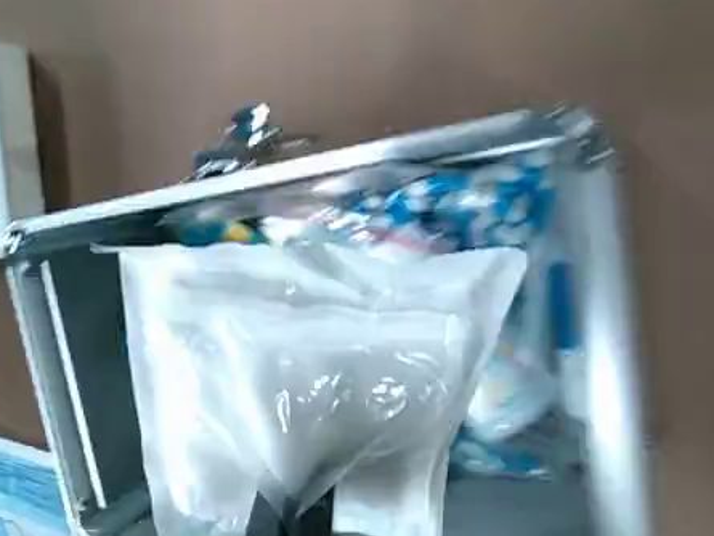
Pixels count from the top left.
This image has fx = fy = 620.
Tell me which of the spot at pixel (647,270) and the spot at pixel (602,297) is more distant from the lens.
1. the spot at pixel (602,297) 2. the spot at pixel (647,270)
2. the spot at pixel (647,270)

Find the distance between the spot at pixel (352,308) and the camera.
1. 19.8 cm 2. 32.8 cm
1. 19.8 cm

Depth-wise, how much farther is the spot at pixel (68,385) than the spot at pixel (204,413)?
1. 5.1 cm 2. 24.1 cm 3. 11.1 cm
3. 11.1 cm

